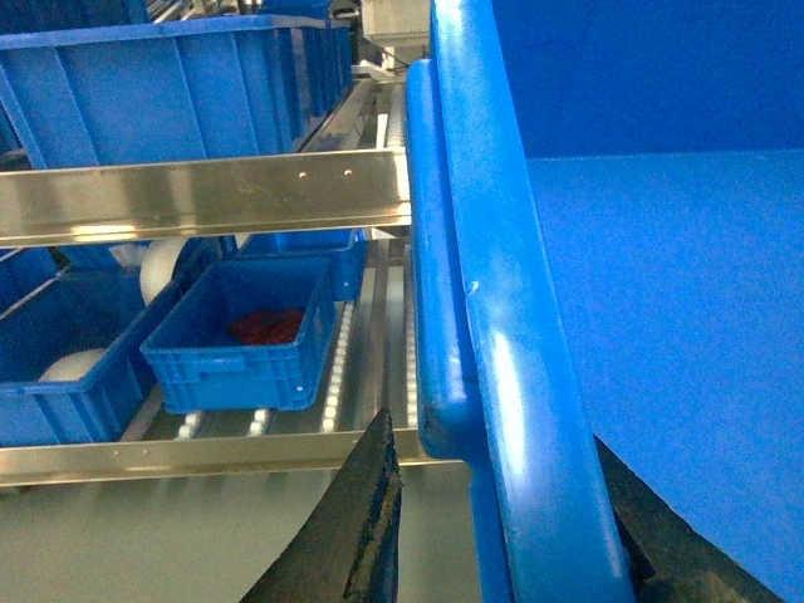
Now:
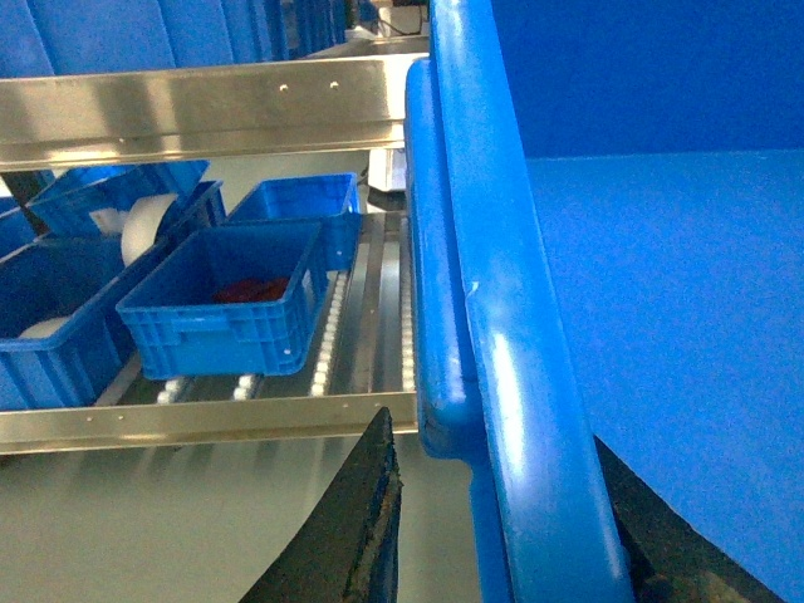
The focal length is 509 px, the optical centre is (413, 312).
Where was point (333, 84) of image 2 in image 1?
[347, 172]
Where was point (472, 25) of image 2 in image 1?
moved
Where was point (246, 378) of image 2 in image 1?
[261, 412]
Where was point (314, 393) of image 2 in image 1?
[325, 428]
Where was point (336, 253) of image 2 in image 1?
[343, 284]
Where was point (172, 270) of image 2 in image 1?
[190, 307]
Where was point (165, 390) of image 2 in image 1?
[185, 423]
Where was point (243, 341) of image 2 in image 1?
[258, 379]
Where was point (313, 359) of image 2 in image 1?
[323, 393]
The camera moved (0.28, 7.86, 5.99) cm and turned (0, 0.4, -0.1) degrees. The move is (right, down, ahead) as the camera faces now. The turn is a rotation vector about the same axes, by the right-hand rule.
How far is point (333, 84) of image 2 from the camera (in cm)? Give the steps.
Same point in image 1: (347, 172)
Lens distortion: small
Without the rotation = (347, 172) rotated by (0, -0.4, 0.1) degrees = (344, 172)
Parallax in y = 172 - 84 = 88 px
Pixels from centre = 172 - 312 = -140 px
Depth = (focal length * move down - pixels from centre * move ahead) / parallax = (509 * 7.86 - (-140) * 5.99) / 88 = (4000.74 - (-838.6)) / 88 = 4839.34 / 88 = 55.0 cm
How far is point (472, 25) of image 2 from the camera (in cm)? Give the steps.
Same point in image 1: it moved, so can't triangulate
Estimated depth: about 13.1 cm
